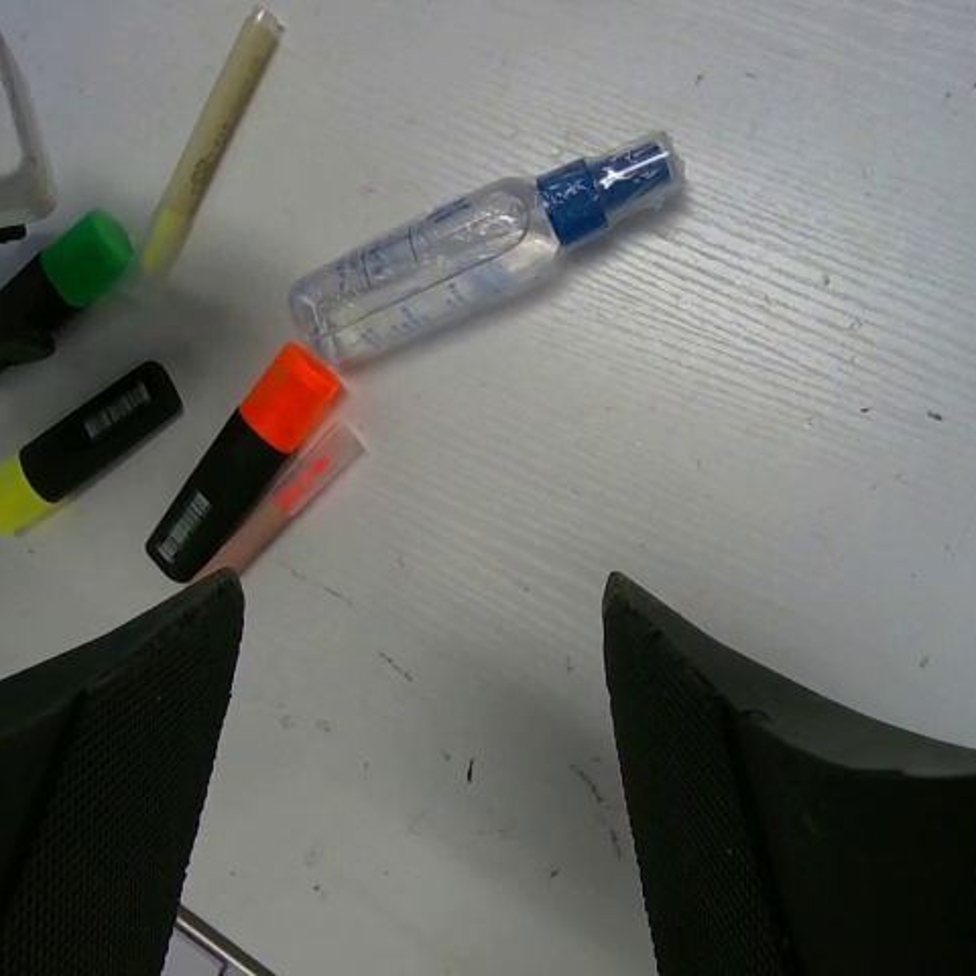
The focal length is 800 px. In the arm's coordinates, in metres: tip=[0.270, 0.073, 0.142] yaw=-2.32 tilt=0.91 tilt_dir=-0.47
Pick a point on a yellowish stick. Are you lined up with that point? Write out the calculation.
Yellowish stick: at (261, 31)
Where the gripper would land if lowered straight down: (560, 539)
Offset right in the image: about -0.112 m
Offset up in the image: about 0.185 m
Image right, in the arm's axes = (cos(yaw), sin(yaw)) = (cos(-2.32), sin(-2.32)) = (-0.681, -0.732)
Image up, in the arm's axes = (-sin(yaw), cos(yaw)) = (0.732, -0.681)
Move = offset right * image right + offset up * image up = -0.112 * (-0.681, -0.732) + 0.185 * (0.732, -0.681) = (0.212, -0.044) m
Goal = tip + move = (0.270, 0.073) + (0.212, -0.044) = (0.482, 0.029) m
Distance to move = sqrt(0.212^2 + (-0.044)^2) = 0.217 m
Lined up (within 0.02 m)? 0.217 >= 0.02, so no
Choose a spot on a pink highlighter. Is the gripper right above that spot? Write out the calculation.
Pink highlighter: at (338, 448)
Where the gripper would land if lowered straight down: (560, 539)
Offset right in the image: about -0.082 m
Offset up in the image: about 0.031 m
Image right, in the arm's axes = (cos(yaw), sin(yaw)) = (cos(-2.32), sin(-2.32)) = (-0.681, -0.732)
Image up, in the arm's axes = (-sin(yaw), cos(yaw)) = (0.732, -0.681)
Move = offset right * image right + offset up * image up = -0.082 * (-0.681, -0.732) + 0.031 * (0.732, -0.681) = (0.079, 0.039) m
Goal = tip + move = (0.270, 0.073) + (0.079, 0.039) = (0.349, 0.112) m
Distance to move = sqrt(0.079^2 + 0.039^2) = 0.088 m
Lined up (within 0.02 m)? 0.088 >= 0.02, so no
